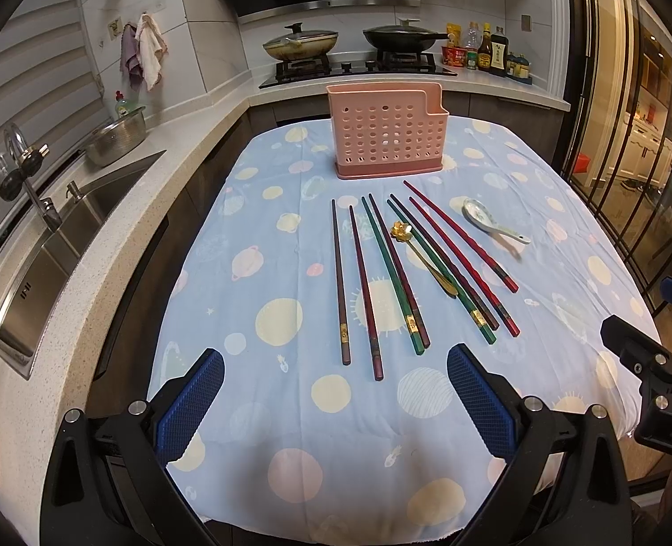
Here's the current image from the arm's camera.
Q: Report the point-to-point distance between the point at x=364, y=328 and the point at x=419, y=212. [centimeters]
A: I'd say 19.1 centimetres.
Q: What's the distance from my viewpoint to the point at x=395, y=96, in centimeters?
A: Its depth is about 31.7 centimetres.
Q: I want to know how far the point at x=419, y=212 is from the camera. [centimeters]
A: 35.8 centimetres or so.
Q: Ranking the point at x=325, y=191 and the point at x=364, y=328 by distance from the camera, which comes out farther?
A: The farther one is the point at x=325, y=191.
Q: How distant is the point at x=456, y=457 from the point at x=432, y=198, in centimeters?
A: Best guess: 33.2 centimetres.
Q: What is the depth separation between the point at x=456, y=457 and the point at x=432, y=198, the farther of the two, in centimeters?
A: It's 20.6 centimetres deeper.
